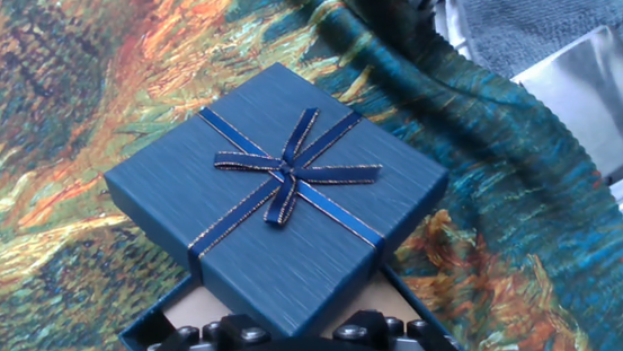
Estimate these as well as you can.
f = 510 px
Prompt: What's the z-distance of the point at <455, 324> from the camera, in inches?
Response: That's 14.7 inches.

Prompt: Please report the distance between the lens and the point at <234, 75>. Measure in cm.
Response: About 39.9 centimetres from the camera.

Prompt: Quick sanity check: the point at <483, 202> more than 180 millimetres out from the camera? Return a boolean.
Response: true

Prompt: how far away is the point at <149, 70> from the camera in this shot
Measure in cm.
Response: It's roughly 39.5 centimetres from the lens.

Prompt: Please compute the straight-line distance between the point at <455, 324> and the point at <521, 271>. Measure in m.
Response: Somewhere around 0.070 metres.

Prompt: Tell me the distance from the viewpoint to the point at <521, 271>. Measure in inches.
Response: Around 15.6 inches.

